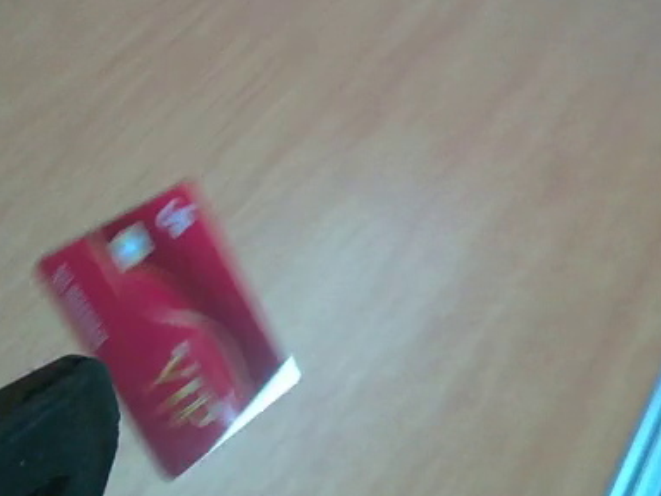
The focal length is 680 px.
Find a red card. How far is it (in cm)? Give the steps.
Location: (147, 288)
Endpoints: (110, 221), (232, 433)
Apparent size = √((232 − 110)² + (433 − 221)²) = 245 px
Actual size ≈ 8.5 cm
Distance from the camera = focal length × actual size ÷ apparent size = 680 × 8.5 ÷ 245 = 23.6 cm
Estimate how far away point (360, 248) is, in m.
0.27
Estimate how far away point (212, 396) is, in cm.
23.3
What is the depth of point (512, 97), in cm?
33.5
